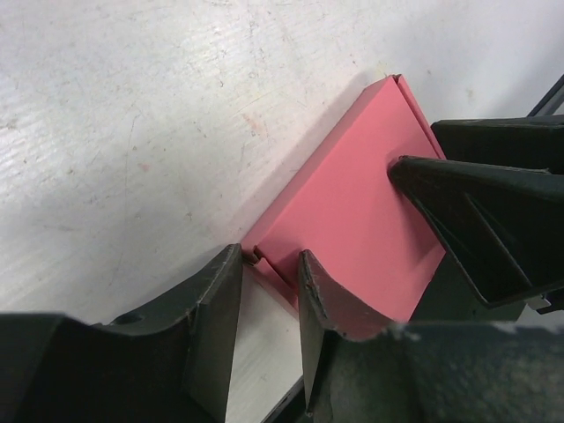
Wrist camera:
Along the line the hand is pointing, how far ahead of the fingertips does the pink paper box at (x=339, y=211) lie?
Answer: 3 cm
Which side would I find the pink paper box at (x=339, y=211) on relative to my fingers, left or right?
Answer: right
